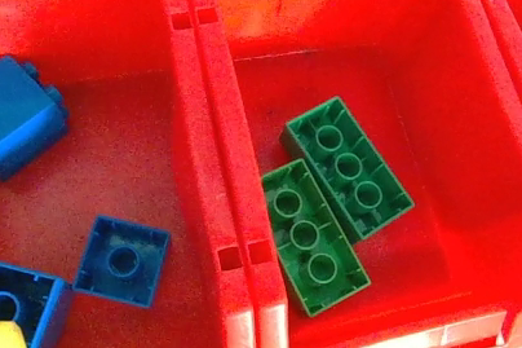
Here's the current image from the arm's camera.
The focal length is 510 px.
Suppose something hits the green brick at pixel (319, 261) on the side opposite the blue lego at pixel (7, 117). Does the green brick at pixel (319, 261) move right or left in the image?
Answer: Left
Which side of the blue brick at pixel (122, 264) needs a block so the green brick at pixel (319, 261) can't slide sideways into it, right or left, from the camera's view?
Answer: Right
Moving the blue lego at pixel (7, 117) away from the photo's centre by pushing: which side is the pusher on, left or right?
Answer: Right
In a Cartesian frame with y pointing up over the image, would subtracting the y of the green brick at pixel (319, 261) from the y of the blue lego at pixel (7, 117) give a positive or negative number?
Answer: Positive
